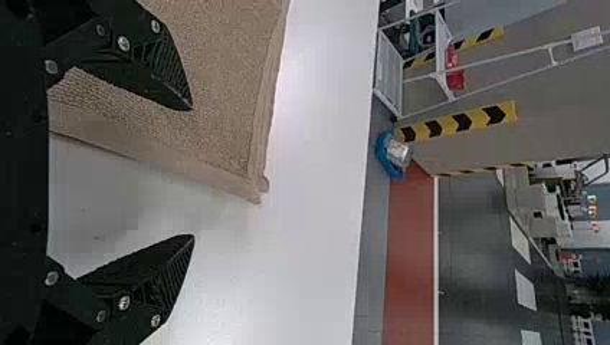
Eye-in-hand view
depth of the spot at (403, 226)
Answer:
approximately 92.2 in
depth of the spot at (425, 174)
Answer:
approximately 111.3 in
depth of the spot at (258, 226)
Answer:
approximately 11.0 in
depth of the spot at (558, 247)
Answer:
approximately 428.6 in
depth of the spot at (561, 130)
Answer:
approximately 75.9 in
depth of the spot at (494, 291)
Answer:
approximately 165.5 in
